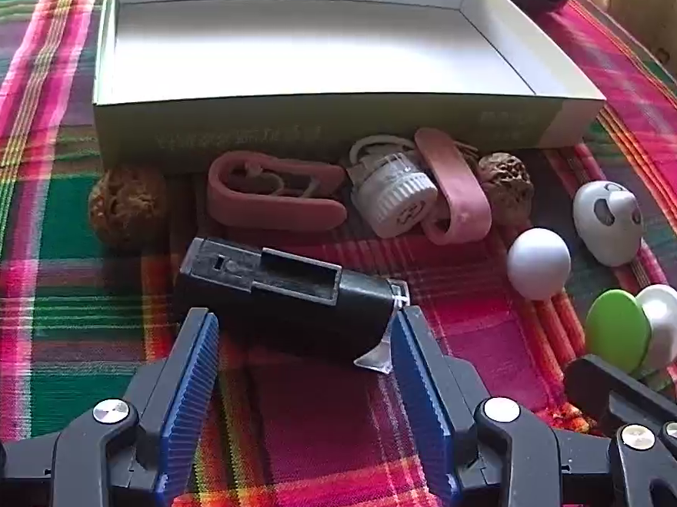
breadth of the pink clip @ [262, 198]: 0.025 m
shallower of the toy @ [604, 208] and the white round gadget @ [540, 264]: the white round gadget
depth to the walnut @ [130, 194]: 0.138 m
